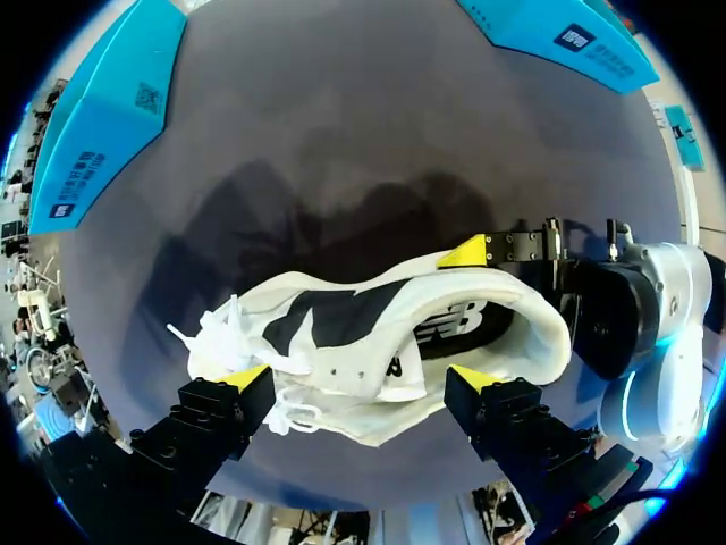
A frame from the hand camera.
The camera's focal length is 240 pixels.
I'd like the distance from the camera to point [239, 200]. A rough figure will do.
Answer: Approximately 19 centimetres.
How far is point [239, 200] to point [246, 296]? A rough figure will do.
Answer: Close to 9 centimetres.
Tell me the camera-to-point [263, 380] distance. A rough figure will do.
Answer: About 9 centimetres from the camera.
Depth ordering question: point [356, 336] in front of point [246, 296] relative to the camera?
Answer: Yes.
